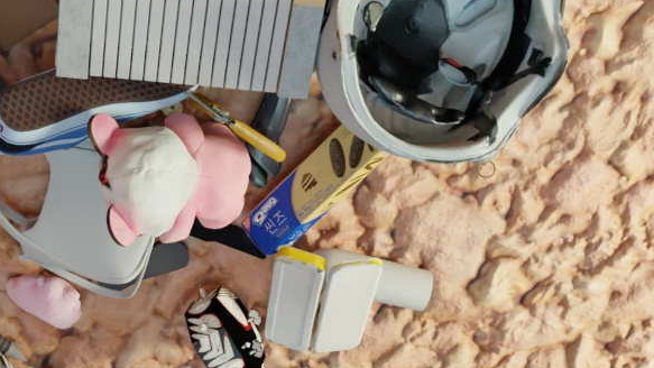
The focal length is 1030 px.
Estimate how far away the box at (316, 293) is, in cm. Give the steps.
Edge pixels: (268, 299), (373, 299)
Real span parallel to the image plane ≈ 12.8 cm
Span in the image = 373 − 268 = 105 px
Depth = focal length × real span / span in the image = 1030 × 12.8 / 105 = 125.6 cm
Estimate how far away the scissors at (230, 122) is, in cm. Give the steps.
Edge pixels: (189, 95), (284, 158)
Real span parallel to the image plane ≈ 11.7 cm
Span in the image = √((284 − 189)² + (158 − 95)²) = 114 px
Depth = focal length × real span / span in the image = 1030 × 11.7 / 114 = 105.7 cm
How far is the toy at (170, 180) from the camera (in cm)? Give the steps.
Edge pixels: (100, 179), (248, 179)
Real span parallel to the image plane ≈ 15.8 cm
Span in the image = 248 − 100 = 148 px
Depth = focal length × real span / span in the image = 1030 × 15.8 / 148 = 110.0 cm
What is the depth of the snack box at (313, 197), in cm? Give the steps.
Edge pixels: (256, 246), (364, 142)
Real span parallel to the image plane ≈ 17.2 cm
Span in the image = √((364 − 256)² + (246 − 142)²) = 150 px
Depth = focal length × real span / span in the image = 1030 × 17.2 / 150 = 118.1 cm
